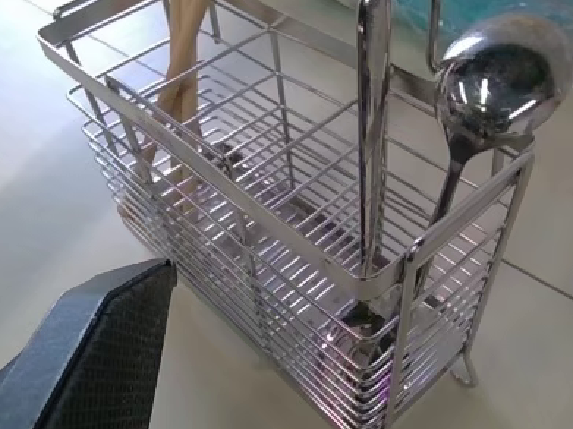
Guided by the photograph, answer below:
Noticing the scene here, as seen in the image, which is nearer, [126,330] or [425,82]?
[126,330]

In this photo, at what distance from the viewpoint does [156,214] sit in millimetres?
312

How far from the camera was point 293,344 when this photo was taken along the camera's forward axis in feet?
0.878

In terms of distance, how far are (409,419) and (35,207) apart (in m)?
0.279

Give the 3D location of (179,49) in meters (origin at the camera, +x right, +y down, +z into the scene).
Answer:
(-0.054, -0.084, 0.297)

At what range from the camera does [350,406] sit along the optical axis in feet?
0.790

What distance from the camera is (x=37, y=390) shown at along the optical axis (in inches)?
2.35

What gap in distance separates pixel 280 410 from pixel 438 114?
6.30 inches

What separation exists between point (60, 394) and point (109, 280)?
0.082 feet

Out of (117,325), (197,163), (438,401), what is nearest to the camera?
(117,325)

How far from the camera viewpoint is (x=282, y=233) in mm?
178

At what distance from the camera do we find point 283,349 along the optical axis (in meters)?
0.268

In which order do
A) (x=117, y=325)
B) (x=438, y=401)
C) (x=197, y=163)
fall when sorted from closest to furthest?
1. (x=117, y=325)
2. (x=197, y=163)
3. (x=438, y=401)

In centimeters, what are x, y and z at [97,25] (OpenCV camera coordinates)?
(-9.0, -9.0, 27.9)

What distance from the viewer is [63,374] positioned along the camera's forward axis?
0.061 metres

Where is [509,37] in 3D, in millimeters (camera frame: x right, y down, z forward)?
(77, -61, 201)

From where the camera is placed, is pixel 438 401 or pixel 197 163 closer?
pixel 197 163

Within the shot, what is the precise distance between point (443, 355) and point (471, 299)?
0.035 metres

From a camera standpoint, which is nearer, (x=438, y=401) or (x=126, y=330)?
(x=126, y=330)

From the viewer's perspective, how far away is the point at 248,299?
0.868 ft

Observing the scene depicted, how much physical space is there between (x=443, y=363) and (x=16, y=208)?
295mm

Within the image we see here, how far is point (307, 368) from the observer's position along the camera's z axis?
10.24 inches
